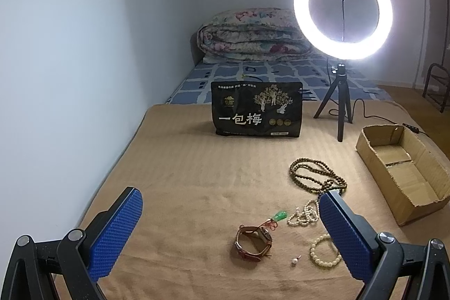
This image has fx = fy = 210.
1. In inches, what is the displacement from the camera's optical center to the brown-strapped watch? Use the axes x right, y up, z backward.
2.1, -6.5, -12.5
